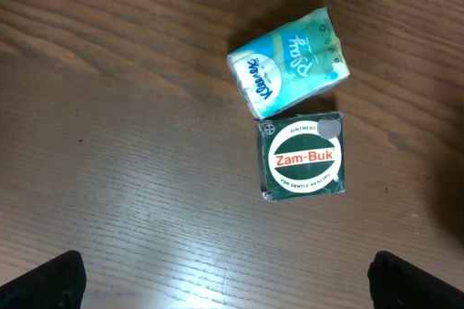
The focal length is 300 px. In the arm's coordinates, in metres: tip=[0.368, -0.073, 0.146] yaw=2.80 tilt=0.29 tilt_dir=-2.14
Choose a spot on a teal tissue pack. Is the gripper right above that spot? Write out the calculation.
Teal tissue pack: pixel (288, 65)
Where the gripper would land: (211, 172)
Error right in the image ~ 0.052 m
Error up in the image ~ 0.082 m
Image right, in the arm's axes = (cos(yaw), sin(yaw)) = (cos(2.80), sin(2.80)) = (-0.942, 0.335)
Image up, in the arm's axes = (-sin(yaw), cos(yaw)) = (-0.335, -0.942)
Move = error right * image right + error up * image up = 0.052 * (-0.942, 0.335) + 0.082 * (-0.335, -0.942) = (-0.076, -0.060) m
Goal = tip + move = (0.368, -0.073) + (-0.076, -0.060) = (0.292, -0.133) m
Length of the move = sqrt((-0.076)**2 + (-0.060)**2) = 0.097 m
Lined up (within 0.02 m)? 0.097 >= 0.02, so no
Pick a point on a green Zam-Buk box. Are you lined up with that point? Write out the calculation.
Green Zam-Buk box: pixel (300, 142)
Where the gripper would land: (211, 172)
Error right in the image ~ 0.066 m
Error up in the image ~ 0.029 m
Image right, in the arm's axes = (cos(yaw), sin(yaw)) = (cos(2.80), sin(2.80)) = (-0.942, 0.335)
Image up, in the arm's axes = (-sin(yaw), cos(yaw)) = (-0.335, -0.942)
Move = error right * image right + error up * image up = 0.066 * (-0.942, 0.335) + 0.029 * (-0.335, -0.942) = (-0.072, -0.005) m
Goal = tip + move = (0.368, -0.073) + (-0.072, -0.005) = (0.296, -0.078) m
Length of the move = sqrt((-0.072)**2 + (-0.005)**2) = 0.072 m
Lined up (within 0.02 m)? 0.072 >= 0.02, so no
